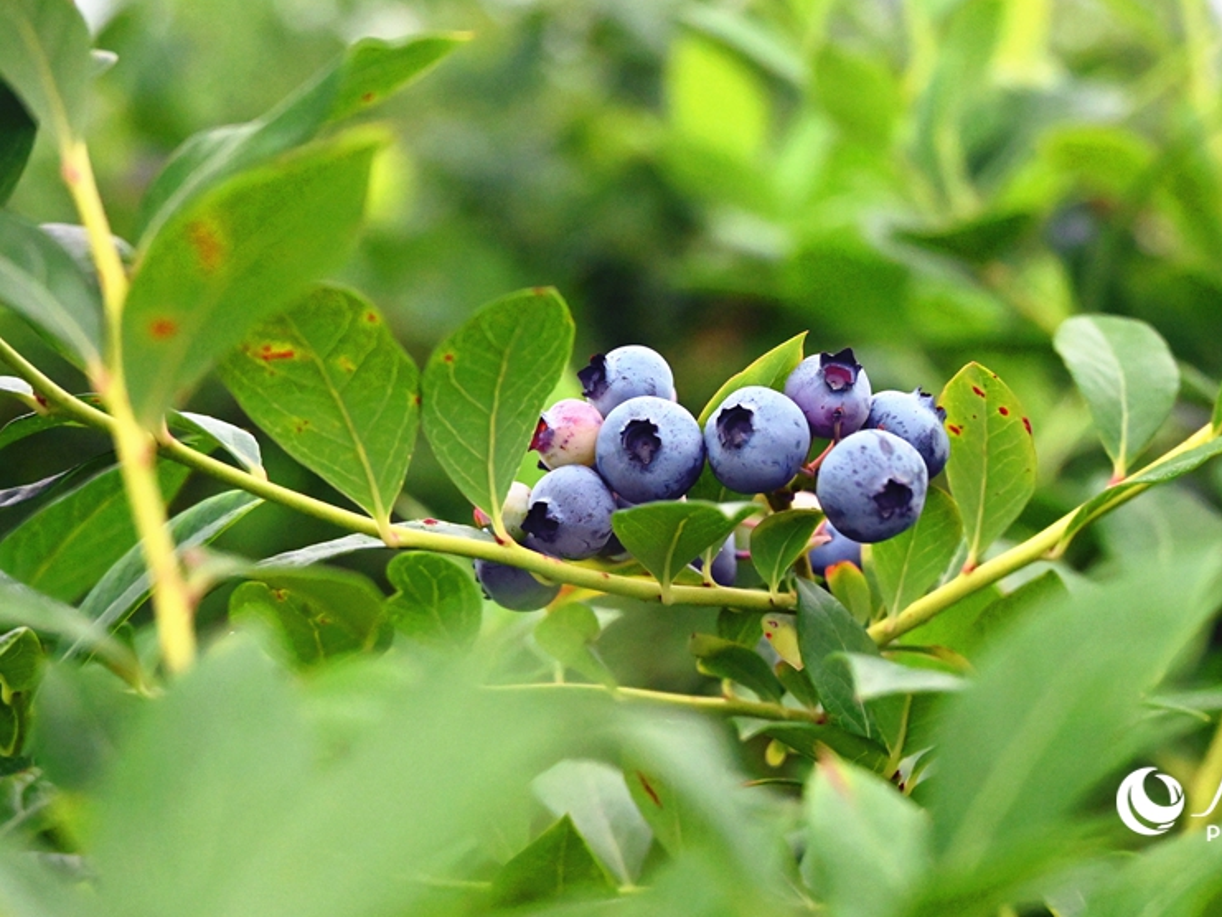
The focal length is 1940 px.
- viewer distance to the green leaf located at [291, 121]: 26.9 centimeters
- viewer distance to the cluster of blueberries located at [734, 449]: 27.3 centimeters
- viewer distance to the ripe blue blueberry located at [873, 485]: 26.8 centimeters
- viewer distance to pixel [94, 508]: 31.9 centimeters
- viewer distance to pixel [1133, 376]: 31.9 centimeters
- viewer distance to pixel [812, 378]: 28.3 centimeters
